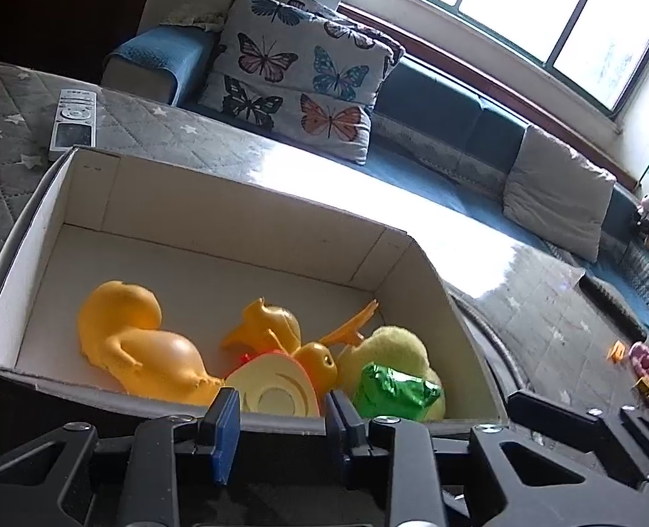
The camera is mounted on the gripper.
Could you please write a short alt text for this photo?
A robot gripper faces an open box of mostly yellow and orange toys, with a blue sofa behind it.
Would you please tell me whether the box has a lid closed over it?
No, it's open.
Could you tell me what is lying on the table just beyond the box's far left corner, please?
A white remote control
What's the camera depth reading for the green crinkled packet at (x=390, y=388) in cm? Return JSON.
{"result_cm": 24.1}
